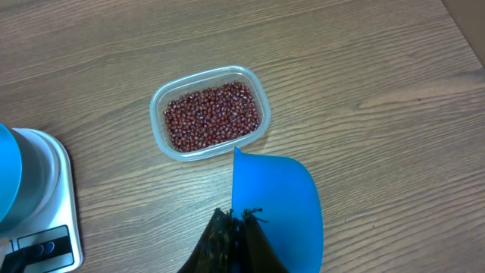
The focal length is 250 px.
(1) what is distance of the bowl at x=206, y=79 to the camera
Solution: 0.359m.
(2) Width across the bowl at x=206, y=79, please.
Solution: 0.160m.
